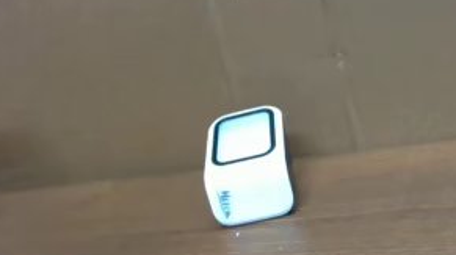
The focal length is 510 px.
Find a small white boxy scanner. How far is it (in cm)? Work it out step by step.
Position in the image: (246, 174)
Edge pixels: (204, 172), (288, 159)
Size in pixels = sqrt((288 - 204)^2 + (172 - 159)^2) = 85 px
Real size: about 9.1 cm
Distance from the camera = focal length * real size / size in pixels = 510 * 9.1 / 85 = 54.6 cm
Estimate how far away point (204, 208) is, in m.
0.616
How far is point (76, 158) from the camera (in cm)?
81.7
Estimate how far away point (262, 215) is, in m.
0.544
